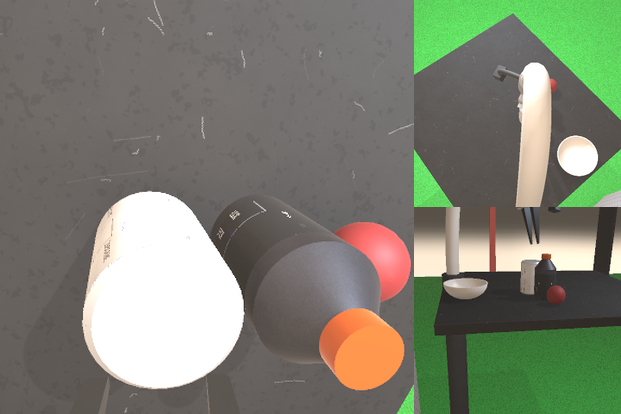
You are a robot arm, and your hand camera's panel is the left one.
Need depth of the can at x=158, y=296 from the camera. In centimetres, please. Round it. roughly 17 centimetres
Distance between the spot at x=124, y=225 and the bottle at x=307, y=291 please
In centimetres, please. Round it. roughly 10 centimetres
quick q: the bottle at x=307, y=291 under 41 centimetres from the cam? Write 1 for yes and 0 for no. 1
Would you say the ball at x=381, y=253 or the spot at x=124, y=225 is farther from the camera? the ball at x=381, y=253
